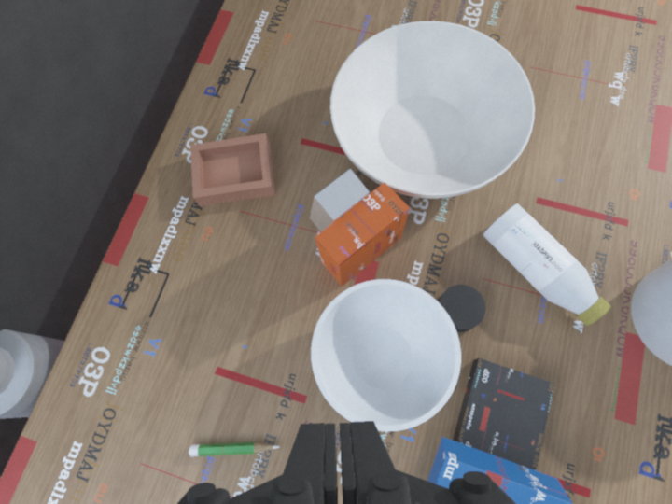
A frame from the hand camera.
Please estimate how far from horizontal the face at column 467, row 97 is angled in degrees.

36 degrees

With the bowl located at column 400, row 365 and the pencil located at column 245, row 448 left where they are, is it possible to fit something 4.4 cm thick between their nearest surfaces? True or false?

True

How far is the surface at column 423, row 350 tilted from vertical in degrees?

48 degrees

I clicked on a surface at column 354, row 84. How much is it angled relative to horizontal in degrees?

53 degrees

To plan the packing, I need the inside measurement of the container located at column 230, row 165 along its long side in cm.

7.0 cm

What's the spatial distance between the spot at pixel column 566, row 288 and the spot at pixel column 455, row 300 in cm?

10.4 cm

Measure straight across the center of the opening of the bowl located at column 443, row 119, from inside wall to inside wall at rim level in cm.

20.9 cm

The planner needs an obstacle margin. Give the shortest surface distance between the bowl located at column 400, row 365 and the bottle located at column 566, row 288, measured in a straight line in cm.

10.0 cm

